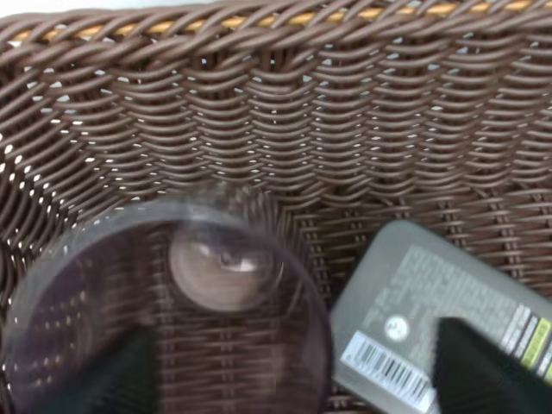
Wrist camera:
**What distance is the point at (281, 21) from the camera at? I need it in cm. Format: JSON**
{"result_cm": 18}

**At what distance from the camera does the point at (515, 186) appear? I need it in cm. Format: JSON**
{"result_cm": 26}

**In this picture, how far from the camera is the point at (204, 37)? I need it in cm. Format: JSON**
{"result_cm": 18}

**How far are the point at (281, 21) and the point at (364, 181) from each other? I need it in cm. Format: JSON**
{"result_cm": 10}

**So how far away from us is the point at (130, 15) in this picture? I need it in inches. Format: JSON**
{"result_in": 7}

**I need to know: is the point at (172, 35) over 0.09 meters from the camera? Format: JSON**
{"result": true}

